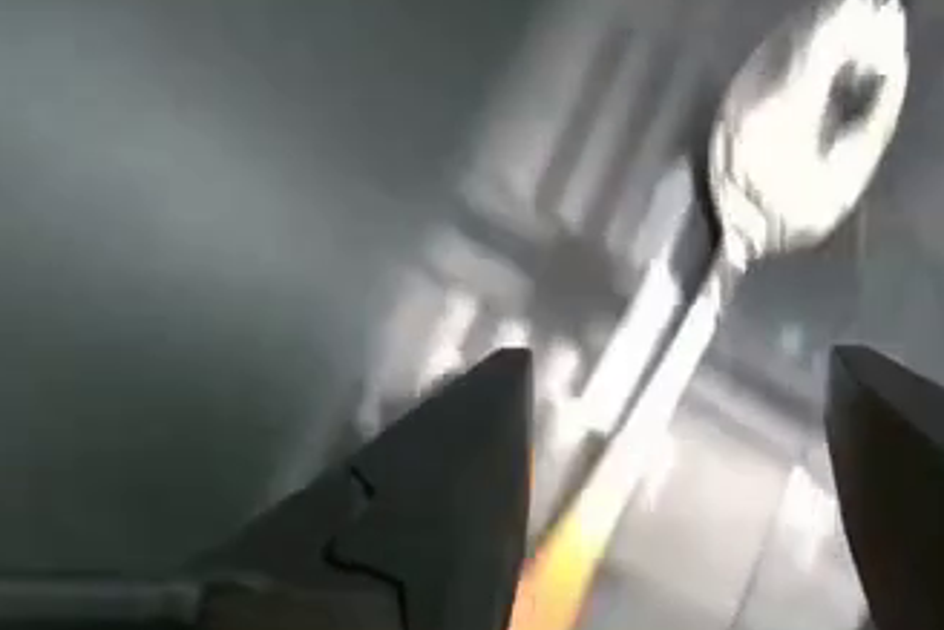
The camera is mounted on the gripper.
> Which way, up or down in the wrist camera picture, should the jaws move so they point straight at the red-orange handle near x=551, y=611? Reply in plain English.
Camera frame says down.
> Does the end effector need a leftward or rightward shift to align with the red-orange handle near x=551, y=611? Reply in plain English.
Left, no doubt.
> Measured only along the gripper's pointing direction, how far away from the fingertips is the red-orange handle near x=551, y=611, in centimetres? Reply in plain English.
7.4 cm forward.
